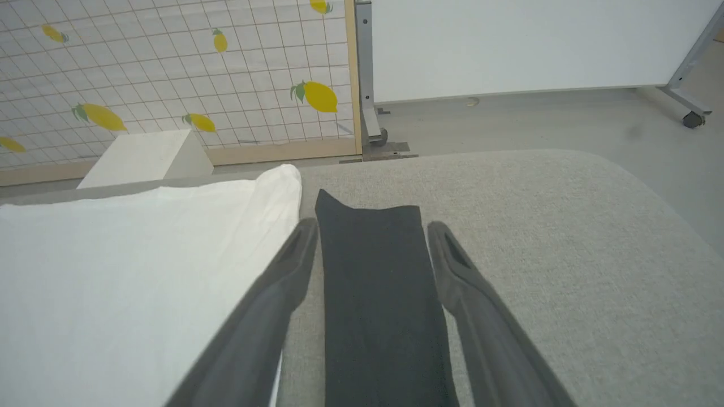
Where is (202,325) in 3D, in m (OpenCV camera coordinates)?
(-0.111, 0.085, 0.191)

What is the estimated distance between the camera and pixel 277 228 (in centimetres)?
24.8

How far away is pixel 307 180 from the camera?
0.302m

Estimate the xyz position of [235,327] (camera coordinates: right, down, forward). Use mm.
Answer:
(-29, 28, 63)

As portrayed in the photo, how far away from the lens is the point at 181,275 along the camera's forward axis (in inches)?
8.62

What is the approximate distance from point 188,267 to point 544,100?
1.251 metres

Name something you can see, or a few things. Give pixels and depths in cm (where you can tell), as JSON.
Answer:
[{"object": "wheeled frame leg", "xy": [690, 103]}, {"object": "black sleeve", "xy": [379, 294], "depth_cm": 20.0}]

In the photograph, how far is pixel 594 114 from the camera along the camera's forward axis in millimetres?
967

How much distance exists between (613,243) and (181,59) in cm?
84.1

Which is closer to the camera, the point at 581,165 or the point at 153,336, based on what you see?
the point at 153,336

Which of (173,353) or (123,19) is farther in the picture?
(123,19)

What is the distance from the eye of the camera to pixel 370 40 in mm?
781

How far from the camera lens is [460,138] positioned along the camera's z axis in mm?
920

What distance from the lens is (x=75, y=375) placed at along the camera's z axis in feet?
0.557

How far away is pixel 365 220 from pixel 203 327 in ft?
0.482

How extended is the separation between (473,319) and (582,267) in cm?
20.9

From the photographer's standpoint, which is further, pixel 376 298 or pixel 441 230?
pixel 376 298

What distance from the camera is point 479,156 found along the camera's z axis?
13.17 inches
